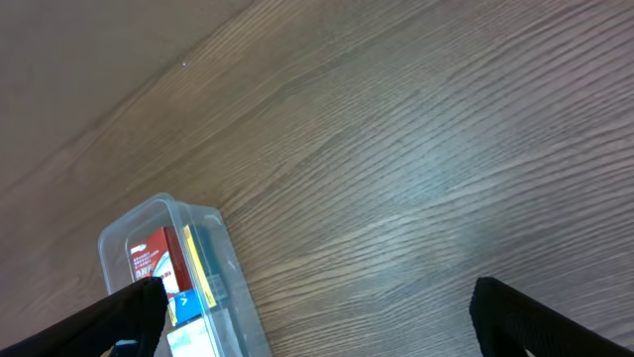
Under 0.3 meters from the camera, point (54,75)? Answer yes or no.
no
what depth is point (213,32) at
I'd estimate 0.510 meters.
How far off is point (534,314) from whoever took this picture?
Approximately 0.068 meters.
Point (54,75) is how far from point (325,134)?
0.610 meters or so.
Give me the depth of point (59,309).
Roughly 0.578 meters from the viewpoint.
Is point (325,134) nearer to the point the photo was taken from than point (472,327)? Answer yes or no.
no
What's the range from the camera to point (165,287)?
Depth: 0.397 meters.
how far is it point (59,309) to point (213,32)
Estimated: 0.564 meters.
